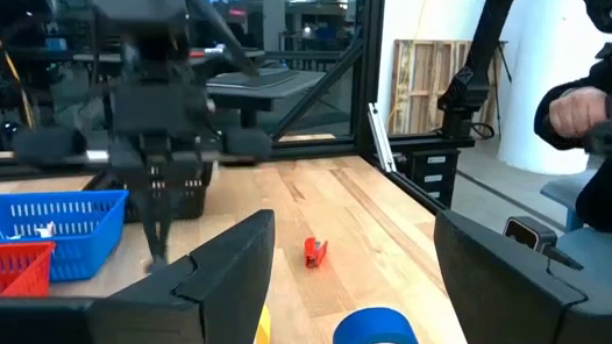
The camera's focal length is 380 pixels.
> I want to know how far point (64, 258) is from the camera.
around 37.9cm
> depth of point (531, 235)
around 39.6cm
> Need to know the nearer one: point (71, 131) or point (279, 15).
point (71, 131)
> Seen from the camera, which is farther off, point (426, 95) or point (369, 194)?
point (426, 95)
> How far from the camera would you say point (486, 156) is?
around 359.5cm
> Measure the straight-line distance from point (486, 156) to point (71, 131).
around 383.4cm
